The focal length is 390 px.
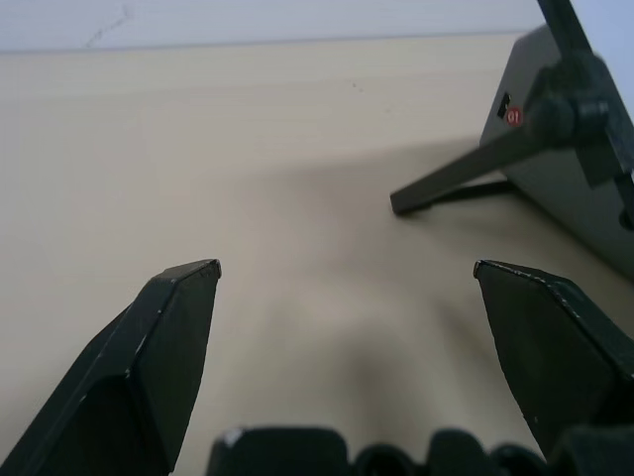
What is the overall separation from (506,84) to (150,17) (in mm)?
387

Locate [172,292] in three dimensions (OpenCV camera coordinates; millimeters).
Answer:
(-27, 10, 73)

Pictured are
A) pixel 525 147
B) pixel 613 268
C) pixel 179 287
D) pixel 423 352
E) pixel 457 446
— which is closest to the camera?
pixel 457 446

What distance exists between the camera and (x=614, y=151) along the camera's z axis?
0.277 ft

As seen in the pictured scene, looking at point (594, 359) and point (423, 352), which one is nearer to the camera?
point (594, 359)

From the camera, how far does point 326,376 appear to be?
0.122 metres

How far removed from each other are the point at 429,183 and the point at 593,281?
8.2 cm

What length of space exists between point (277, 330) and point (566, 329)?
88 millimetres

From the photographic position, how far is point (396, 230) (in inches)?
7.19

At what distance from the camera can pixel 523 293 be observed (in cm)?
8.2

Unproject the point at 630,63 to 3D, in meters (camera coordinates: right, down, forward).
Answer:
(0.083, -0.047, 0.101)

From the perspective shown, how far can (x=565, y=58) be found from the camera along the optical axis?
0.320ft

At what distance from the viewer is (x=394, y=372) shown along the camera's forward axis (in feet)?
0.407

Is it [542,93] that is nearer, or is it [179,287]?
[179,287]

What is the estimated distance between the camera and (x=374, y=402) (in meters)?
0.117

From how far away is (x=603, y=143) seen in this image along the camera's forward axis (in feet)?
0.282

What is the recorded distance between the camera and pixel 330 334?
13.4 cm

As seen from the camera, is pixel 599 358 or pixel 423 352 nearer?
pixel 599 358

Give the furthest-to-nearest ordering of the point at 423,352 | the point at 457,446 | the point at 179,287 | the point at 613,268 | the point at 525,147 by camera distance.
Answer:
the point at 613,268 > the point at 423,352 > the point at 525,147 > the point at 179,287 > the point at 457,446

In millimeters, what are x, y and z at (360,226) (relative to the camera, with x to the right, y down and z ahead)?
(20, -7, 184)

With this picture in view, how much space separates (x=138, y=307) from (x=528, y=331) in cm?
7.6

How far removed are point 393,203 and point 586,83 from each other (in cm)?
10.1
